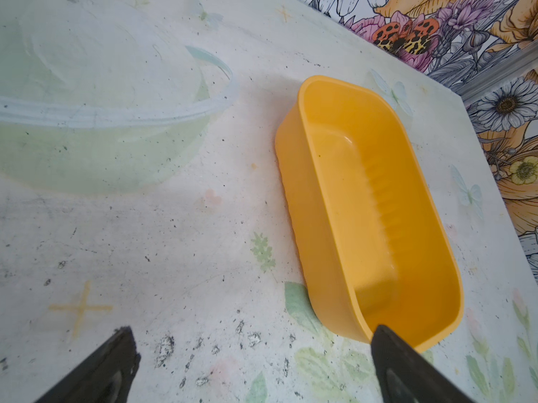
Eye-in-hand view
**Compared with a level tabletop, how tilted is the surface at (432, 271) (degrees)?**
89 deg

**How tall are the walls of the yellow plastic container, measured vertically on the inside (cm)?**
6 centimeters

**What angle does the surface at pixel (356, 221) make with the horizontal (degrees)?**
1 deg

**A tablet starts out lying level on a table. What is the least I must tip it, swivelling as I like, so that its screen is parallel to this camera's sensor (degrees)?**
37 deg

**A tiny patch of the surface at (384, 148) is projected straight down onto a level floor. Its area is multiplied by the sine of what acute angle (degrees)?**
3 deg

